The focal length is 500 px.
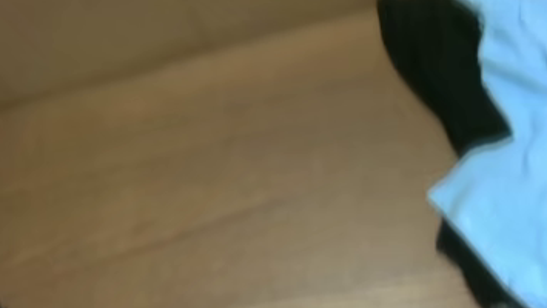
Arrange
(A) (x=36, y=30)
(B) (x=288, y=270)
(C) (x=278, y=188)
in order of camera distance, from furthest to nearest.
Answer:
(A) (x=36, y=30)
(C) (x=278, y=188)
(B) (x=288, y=270)

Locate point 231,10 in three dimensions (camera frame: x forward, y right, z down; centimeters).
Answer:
(68.2, -5.8, -19.8)

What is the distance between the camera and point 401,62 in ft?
2.038

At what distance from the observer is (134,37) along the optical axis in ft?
2.273

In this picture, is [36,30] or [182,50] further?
[182,50]

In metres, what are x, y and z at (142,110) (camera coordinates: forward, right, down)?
(0.689, -0.183, -0.061)

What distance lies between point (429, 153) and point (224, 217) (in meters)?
0.238

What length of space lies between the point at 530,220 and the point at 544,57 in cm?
18.2

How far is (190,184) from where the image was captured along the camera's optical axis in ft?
1.988

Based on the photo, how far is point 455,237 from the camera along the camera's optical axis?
493mm

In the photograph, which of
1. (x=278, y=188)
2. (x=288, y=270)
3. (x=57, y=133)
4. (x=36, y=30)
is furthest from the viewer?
(x=57, y=133)

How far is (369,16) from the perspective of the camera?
685 mm

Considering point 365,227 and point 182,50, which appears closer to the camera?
point 365,227

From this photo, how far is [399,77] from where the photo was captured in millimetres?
619

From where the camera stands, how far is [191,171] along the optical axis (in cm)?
61.5

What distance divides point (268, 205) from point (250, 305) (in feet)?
0.371

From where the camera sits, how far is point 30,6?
623mm

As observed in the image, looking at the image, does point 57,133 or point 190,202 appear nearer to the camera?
point 190,202

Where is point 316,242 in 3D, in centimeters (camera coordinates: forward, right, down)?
(53.1, 4.5, 9.3)

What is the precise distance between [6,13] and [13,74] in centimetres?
11.7

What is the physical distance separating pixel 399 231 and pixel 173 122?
324 mm

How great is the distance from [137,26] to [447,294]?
19.96 inches

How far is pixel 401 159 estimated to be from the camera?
0.561m
